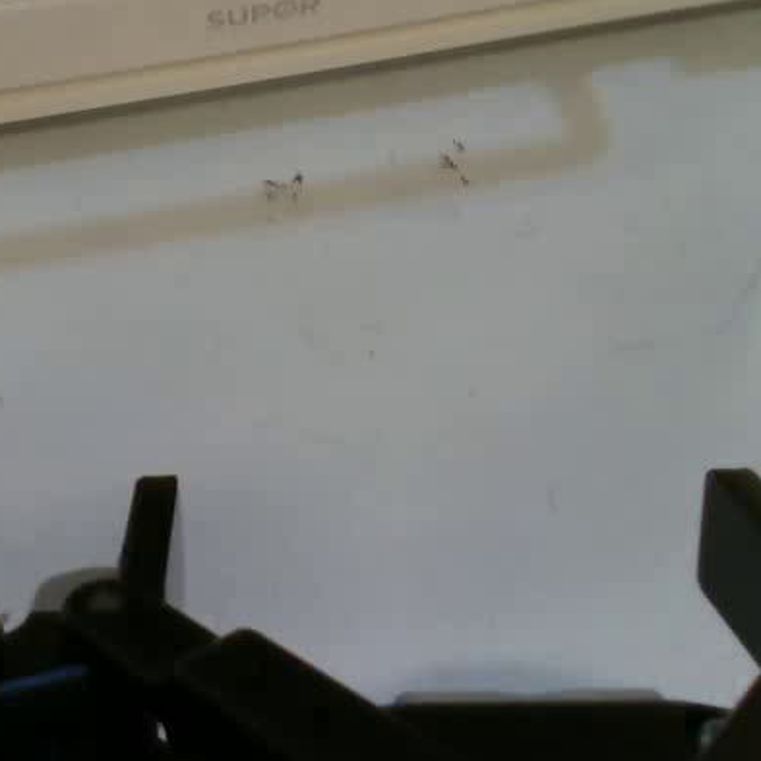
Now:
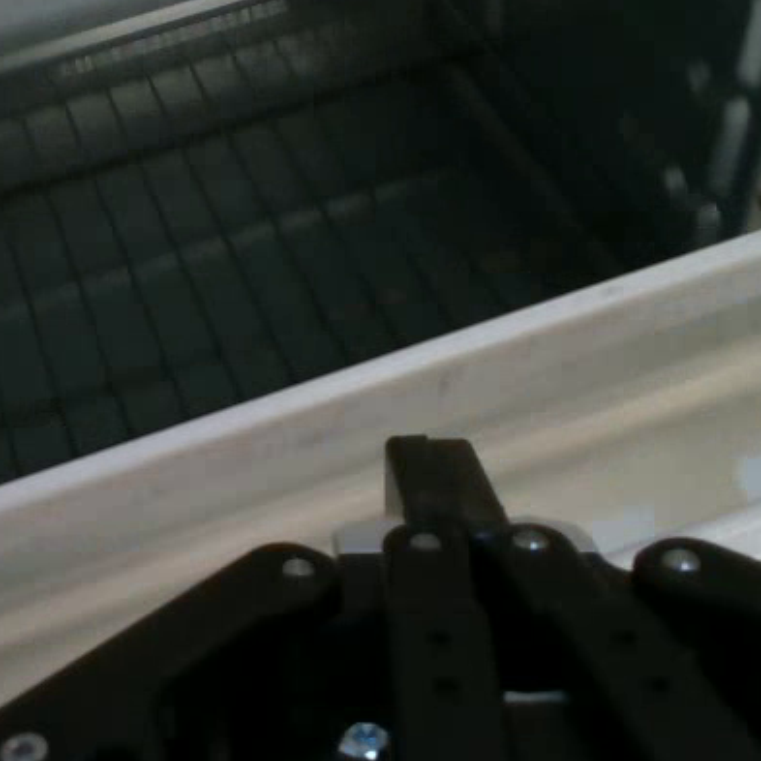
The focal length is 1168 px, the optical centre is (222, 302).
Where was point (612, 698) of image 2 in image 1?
on the gripper
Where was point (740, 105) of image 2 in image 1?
out of view
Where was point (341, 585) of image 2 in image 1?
on the gripper
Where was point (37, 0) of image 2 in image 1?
out of view
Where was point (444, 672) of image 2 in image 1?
on the gripper
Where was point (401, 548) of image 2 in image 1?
on the gripper
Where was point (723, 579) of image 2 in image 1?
on the gripper
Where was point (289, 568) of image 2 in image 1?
on the gripper
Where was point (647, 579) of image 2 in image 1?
on the gripper
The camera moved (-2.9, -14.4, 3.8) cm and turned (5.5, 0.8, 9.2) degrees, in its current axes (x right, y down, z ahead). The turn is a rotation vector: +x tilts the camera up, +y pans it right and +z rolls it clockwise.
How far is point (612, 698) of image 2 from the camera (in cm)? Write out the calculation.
In image 1: it moves with the camera, so can't triangulate
Depth ≈ 10.4 cm
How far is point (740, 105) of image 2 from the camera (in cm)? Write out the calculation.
In image 1: out of view, so can't triangulate
Depth ≈ 38.9 cm
